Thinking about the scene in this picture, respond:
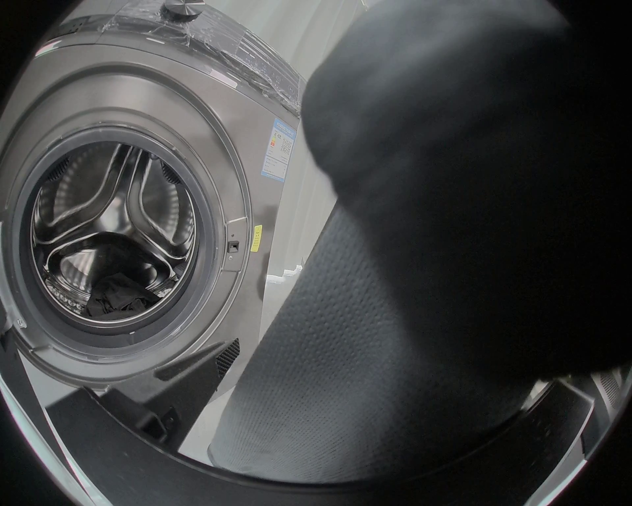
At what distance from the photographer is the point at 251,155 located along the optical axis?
251 mm

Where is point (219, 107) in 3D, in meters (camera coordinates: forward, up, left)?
(0.172, 0.202, 0.133)

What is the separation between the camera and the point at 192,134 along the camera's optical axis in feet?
0.547

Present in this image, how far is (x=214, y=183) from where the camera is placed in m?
0.225

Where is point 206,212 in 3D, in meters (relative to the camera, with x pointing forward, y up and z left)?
(0.230, 0.061, 0.166)

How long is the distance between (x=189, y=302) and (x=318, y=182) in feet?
4.031

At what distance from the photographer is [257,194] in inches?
11.60

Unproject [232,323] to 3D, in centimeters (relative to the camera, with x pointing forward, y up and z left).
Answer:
(34.2, -15.7, 18.7)

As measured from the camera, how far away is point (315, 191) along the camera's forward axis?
128.4cm

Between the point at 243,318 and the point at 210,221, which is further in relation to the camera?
the point at 243,318

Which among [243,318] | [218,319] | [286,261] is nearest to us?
[218,319]

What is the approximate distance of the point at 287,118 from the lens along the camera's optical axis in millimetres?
274

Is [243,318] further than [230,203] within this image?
Yes

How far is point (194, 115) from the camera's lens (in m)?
0.153

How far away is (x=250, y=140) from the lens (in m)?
0.237

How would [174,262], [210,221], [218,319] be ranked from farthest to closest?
[174,262]
[218,319]
[210,221]

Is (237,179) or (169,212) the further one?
(169,212)

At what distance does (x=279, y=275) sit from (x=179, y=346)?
3.204 ft

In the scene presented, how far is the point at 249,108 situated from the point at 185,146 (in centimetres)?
11.6

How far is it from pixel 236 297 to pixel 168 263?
1.035 feet

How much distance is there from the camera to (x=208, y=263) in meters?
0.261

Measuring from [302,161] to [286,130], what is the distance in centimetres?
80.5

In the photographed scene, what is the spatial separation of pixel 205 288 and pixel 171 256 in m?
0.308
